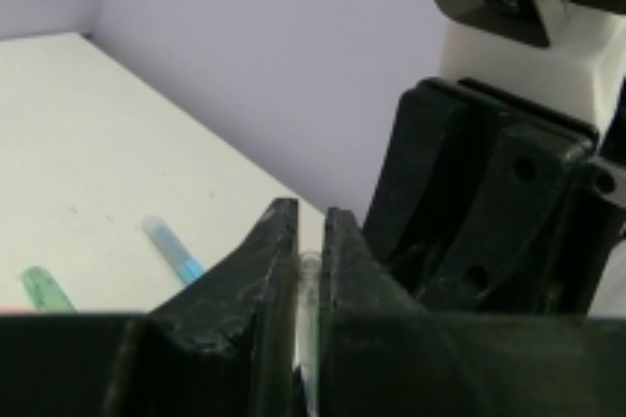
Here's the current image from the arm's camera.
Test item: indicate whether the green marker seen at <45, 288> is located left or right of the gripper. Pretty sure it's left.
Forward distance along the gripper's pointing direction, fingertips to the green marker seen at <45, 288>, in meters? I'd say 0.150m.
